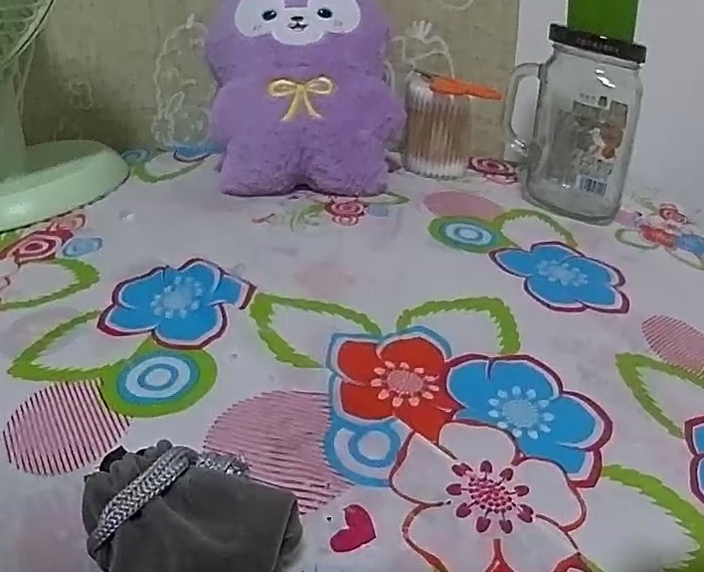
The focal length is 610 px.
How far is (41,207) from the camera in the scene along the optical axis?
0.403 metres

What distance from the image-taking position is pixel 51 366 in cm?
24.9

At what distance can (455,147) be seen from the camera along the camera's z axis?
486 mm

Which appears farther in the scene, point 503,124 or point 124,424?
point 503,124

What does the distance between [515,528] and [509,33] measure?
18.19 inches

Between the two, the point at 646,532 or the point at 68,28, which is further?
the point at 68,28

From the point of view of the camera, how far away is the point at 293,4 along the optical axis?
16.83 inches

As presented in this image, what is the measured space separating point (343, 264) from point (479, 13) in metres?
0.314

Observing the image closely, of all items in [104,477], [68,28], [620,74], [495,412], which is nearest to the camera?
[104,477]

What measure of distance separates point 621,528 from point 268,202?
31.3cm

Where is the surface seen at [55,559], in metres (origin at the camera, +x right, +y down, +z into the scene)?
(-0.093, 0.082, 0.161)

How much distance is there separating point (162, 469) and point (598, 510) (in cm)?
14.8

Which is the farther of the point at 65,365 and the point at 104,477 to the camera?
the point at 65,365

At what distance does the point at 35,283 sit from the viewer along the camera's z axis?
0.319m

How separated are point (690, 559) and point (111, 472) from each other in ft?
0.633

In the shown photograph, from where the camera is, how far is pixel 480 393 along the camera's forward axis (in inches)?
9.75

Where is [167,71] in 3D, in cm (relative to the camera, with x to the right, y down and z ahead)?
(-15.9, -20.6, 52.6)

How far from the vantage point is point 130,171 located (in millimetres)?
493

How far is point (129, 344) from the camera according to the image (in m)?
0.266

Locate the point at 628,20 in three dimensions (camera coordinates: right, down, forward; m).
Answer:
(0.197, -0.200, 0.378)

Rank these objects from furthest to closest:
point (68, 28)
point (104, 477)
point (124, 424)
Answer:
1. point (68, 28)
2. point (124, 424)
3. point (104, 477)

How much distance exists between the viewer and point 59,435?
211 millimetres

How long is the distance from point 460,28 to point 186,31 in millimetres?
238
